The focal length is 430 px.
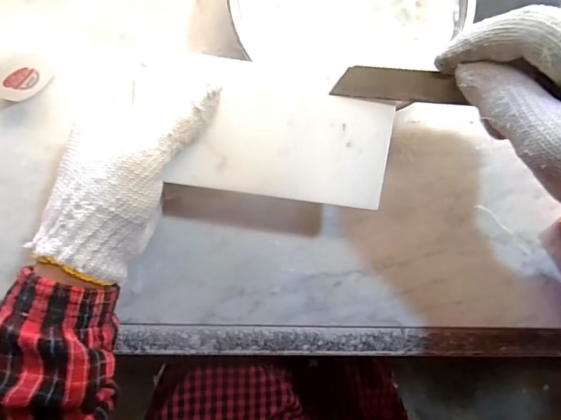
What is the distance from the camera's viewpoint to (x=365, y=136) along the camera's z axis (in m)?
0.25

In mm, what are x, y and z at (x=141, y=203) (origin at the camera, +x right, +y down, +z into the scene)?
(-75, -3, 232)

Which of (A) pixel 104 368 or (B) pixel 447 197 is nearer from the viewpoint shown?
(A) pixel 104 368

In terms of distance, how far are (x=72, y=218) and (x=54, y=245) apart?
0.055 feet

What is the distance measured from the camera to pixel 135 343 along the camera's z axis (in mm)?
315

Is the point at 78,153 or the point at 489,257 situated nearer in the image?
the point at 78,153

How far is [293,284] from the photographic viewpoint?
31.4 cm

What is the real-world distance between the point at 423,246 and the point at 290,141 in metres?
0.14

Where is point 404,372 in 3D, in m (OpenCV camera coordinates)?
(0.310, 0.407, 1.085)

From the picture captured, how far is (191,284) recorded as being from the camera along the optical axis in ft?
1.01

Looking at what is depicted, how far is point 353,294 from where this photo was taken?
317 millimetres

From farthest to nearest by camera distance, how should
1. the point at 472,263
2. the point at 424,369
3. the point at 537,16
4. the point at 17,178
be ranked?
the point at 424,369
the point at 472,263
the point at 17,178
the point at 537,16

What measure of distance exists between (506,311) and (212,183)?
242 mm

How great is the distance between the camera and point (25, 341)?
21.5 centimetres

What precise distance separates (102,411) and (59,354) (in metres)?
0.05

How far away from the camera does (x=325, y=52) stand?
255mm

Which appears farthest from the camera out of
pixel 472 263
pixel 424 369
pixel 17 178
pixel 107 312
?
pixel 424 369

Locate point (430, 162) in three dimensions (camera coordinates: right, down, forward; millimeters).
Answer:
(110, -35, 320)

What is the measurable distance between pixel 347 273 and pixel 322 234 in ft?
0.11

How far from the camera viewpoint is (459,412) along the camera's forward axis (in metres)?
1.10

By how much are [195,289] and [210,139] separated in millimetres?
114

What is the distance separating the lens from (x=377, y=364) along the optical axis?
484 mm

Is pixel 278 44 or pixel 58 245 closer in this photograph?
pixel 58 245
